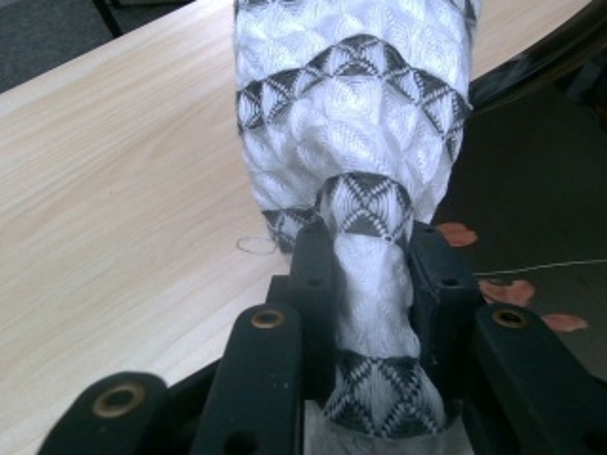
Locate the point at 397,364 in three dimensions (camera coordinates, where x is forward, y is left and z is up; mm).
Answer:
(75, -17, -25)

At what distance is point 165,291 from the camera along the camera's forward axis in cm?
25.9

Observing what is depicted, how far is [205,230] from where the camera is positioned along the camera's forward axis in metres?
0.271

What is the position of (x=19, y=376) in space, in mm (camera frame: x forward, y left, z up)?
(245, 163, -86)

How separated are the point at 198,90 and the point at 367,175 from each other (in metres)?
0.269

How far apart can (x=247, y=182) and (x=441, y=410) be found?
226 mm

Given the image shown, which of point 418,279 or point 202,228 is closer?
point 418,279

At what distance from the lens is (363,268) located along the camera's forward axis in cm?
7.1

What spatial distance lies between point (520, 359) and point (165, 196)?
25.8 cm

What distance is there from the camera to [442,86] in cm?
8.7

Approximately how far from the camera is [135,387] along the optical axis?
5.9 centimetres

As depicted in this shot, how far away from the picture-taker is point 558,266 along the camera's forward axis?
0.228m

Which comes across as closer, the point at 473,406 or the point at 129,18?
the point at 473,406

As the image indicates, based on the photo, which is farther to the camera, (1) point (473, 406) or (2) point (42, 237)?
(2) point (42, 237)

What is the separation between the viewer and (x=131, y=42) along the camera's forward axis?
327 millimetres

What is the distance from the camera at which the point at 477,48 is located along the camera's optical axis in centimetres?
31.5

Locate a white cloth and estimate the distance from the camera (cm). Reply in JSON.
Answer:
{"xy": [355, 124], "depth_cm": 7.6}

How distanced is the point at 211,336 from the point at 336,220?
19.6 cm
